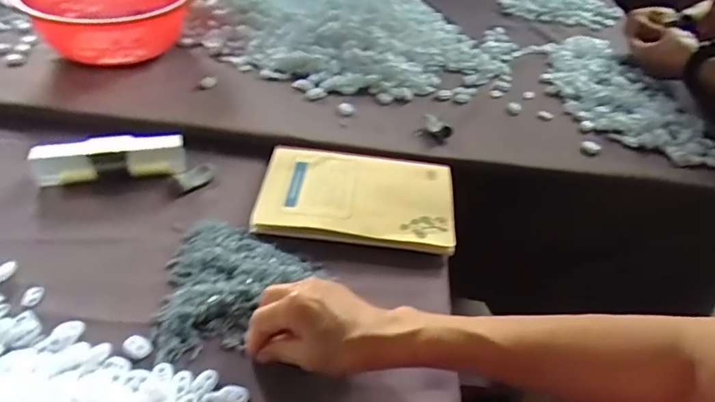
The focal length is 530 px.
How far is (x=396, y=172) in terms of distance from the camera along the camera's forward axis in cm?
62.6

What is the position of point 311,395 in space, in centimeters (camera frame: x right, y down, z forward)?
(-3.6, 15.3, 41.4)

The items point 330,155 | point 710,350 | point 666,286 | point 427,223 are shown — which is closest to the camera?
point 710,350

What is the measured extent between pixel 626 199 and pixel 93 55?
2.419 feet

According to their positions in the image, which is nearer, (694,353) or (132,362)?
(694,353)

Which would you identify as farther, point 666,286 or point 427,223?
point 666,286

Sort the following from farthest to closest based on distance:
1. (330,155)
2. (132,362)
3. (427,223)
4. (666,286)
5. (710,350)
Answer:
(666,286)
(330,155)
(427,223)
(132,362)
(710,350)

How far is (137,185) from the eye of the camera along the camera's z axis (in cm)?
58.8

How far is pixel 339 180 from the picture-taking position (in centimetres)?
60.1

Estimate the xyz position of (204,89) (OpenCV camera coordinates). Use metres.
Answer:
(-0.216, -0.157, 0.739)

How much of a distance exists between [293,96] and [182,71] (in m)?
0.174

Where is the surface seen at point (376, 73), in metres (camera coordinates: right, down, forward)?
(0.027, -0.186, 0.765)

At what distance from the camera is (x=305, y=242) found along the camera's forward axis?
1.788ft

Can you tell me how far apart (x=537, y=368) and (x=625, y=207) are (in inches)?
14.26

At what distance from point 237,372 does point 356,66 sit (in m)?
0.494

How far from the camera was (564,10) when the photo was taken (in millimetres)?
1106

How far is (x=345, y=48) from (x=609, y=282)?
50.6cm

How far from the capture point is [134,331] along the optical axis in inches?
17.61

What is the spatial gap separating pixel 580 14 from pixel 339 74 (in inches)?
25.16

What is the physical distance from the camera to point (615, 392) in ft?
1.171

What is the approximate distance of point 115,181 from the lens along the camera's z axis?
23.01 inches

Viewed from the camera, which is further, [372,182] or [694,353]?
[372,182]

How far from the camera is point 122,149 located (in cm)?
58.0
